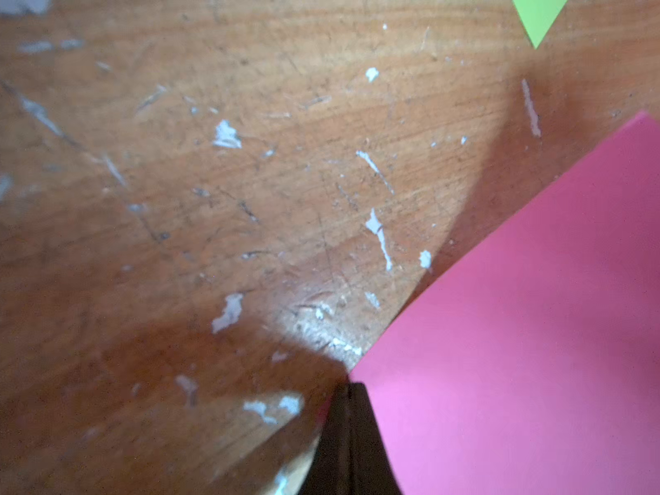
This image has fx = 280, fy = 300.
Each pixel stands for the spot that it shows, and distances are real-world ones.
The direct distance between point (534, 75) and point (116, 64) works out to 162 mm.
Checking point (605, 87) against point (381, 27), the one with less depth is point (381, 27).
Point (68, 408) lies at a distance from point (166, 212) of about 46 mm.
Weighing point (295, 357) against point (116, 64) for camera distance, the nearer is point (116, 64).
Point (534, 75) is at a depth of 124 mm.
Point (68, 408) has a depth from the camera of 67 mm.
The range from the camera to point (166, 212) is 70 mm.
